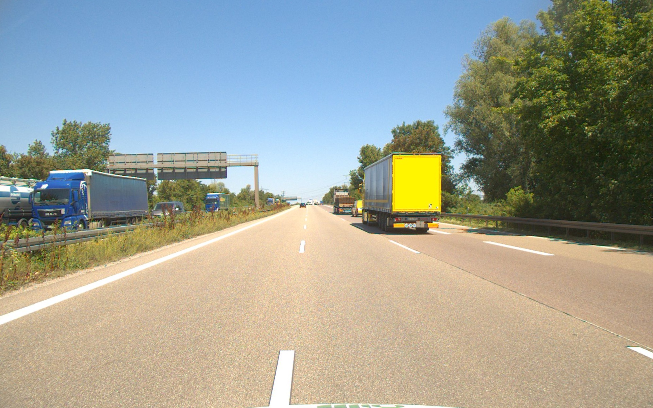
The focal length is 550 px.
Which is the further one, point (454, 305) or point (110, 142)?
point (110, 142)

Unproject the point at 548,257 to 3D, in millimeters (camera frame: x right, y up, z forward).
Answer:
(6215, -1571, 15781)

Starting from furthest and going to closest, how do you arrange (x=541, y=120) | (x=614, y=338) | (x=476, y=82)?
(x=476, y=82), (x=541, y=120), (x=614, y=338)

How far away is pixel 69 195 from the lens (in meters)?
37.2

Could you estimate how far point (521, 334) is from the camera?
6.49 m

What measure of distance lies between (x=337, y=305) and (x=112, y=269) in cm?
747

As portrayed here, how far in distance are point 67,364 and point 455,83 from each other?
75718 mm

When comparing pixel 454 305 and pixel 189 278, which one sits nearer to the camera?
pixel 454 305

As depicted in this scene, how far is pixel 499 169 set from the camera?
68758mm

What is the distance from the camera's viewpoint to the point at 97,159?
71.7m

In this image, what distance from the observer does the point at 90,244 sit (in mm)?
17278

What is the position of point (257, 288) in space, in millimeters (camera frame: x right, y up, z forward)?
(-1371, -1550, 10188)

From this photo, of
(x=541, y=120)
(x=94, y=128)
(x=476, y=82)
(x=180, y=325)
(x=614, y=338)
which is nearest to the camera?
(x=614, y=338)

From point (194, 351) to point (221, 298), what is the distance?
3311 millimetres

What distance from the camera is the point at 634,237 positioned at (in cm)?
2327

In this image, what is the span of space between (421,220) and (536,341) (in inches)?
848

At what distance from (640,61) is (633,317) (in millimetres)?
18477

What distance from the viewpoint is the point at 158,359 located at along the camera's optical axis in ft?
18.1

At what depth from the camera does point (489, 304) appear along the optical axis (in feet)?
28.2

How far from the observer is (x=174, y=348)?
591cm

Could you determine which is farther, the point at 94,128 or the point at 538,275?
the point at 94,128

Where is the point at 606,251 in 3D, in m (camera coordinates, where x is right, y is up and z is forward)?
(8.97, -1.56, 17.93)

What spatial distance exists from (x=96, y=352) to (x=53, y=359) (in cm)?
41
